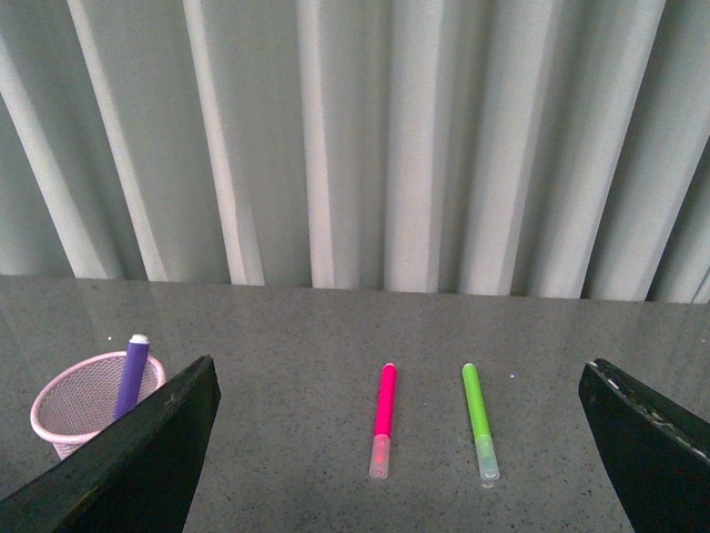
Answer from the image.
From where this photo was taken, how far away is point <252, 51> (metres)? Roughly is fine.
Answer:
Approximately 0.52 m
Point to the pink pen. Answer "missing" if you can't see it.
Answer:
<383, 418>
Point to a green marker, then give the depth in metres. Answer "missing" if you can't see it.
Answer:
<477, 420>, 0.41 m
